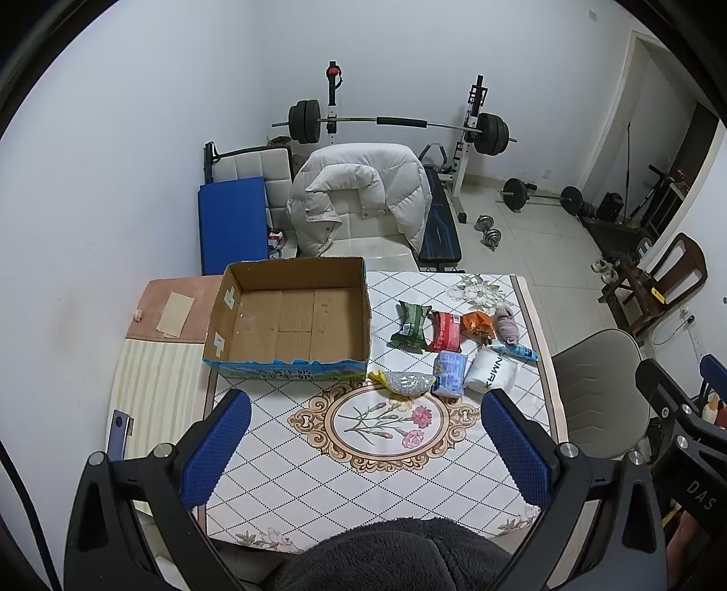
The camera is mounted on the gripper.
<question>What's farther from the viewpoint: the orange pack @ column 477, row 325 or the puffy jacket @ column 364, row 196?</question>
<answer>puffy jacket</answer>
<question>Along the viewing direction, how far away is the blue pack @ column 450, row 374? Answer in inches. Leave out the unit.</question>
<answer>21.6</answer>
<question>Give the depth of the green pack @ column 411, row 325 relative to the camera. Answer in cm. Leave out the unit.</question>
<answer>59.4</answer>
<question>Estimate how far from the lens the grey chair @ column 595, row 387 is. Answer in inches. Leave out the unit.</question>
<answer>22.6</answer>
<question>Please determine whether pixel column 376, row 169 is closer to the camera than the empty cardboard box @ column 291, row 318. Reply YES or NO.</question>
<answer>NO</answer>
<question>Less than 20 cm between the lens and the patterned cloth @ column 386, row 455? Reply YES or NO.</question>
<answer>NO</answer>
